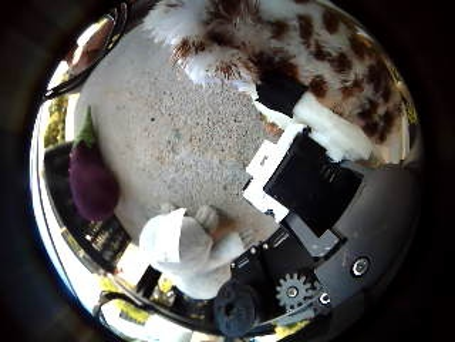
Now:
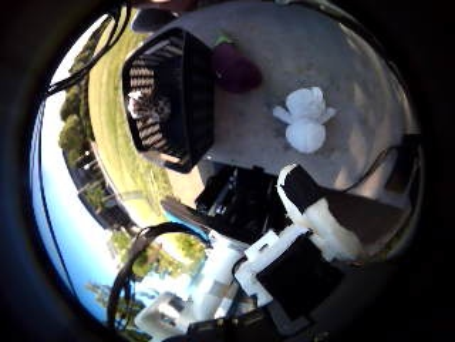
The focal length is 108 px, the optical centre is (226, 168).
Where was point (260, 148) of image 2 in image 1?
hidden
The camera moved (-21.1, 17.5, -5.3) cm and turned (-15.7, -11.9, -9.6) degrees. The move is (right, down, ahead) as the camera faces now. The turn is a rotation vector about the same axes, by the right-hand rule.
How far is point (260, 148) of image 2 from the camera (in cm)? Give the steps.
Same point in image 1: hidden, so can't triangulate
Depth by eye: about 30.9 cm
